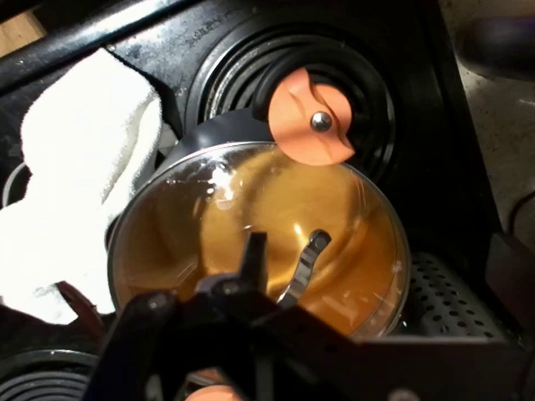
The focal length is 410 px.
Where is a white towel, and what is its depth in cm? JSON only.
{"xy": [92, 124], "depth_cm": 34.7}
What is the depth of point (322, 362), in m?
0.081
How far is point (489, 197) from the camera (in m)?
0.465
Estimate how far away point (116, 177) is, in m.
0.354
